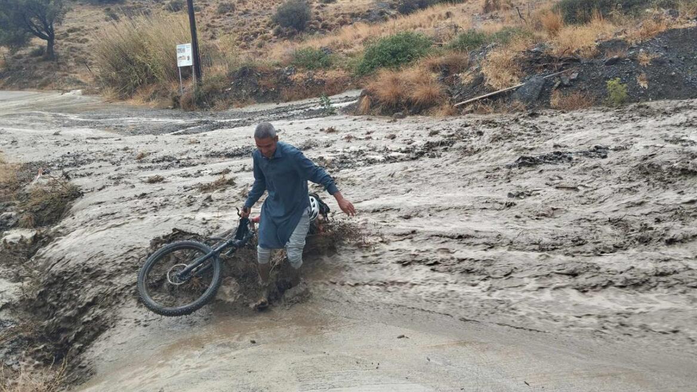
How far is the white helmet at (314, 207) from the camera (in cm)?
451.6
